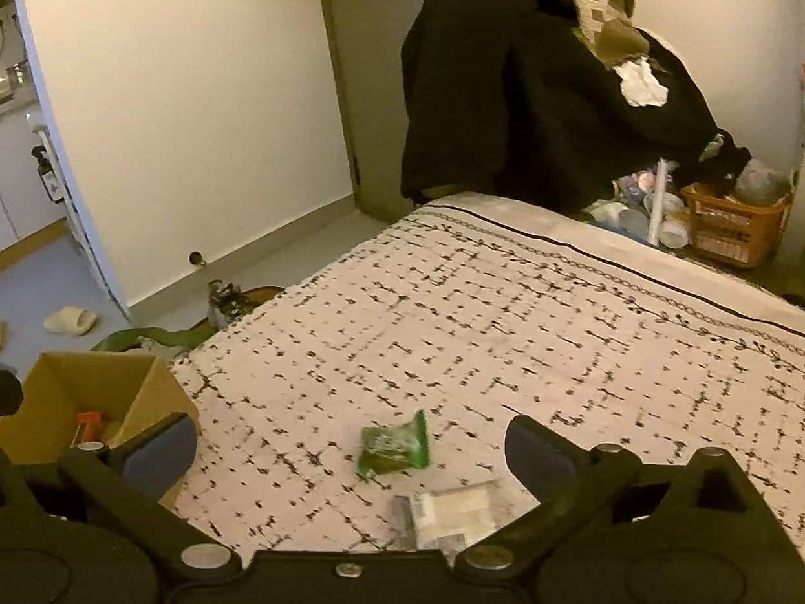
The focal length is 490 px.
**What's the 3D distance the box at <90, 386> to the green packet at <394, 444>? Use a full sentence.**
Measured point to point, the box at <90, 386> and the green packet at <394, 444> are 11.2 inches apart.

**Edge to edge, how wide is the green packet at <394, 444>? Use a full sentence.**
Side to side, the width of the green packet at <394, 444> is about 1.4 inches.

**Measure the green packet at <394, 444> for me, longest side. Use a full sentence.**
The longest side of the green packet at <394, 444> is approximately 2.0 inches.

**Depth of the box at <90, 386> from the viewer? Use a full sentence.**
By my estimate, the box at <90, 386> is 15.9 inches from the camera.

